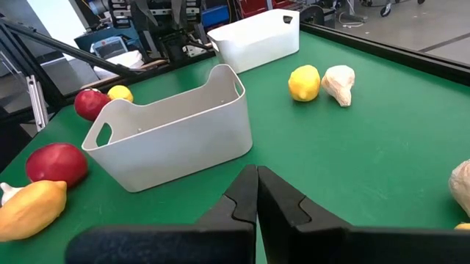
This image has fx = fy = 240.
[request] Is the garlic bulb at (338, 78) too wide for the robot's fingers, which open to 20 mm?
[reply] Yes.
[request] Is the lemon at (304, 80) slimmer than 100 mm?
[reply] Yes.
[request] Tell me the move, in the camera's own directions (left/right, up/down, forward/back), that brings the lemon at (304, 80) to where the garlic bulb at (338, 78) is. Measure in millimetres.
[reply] 45 mm right / 0 mm up / 14 mm back.
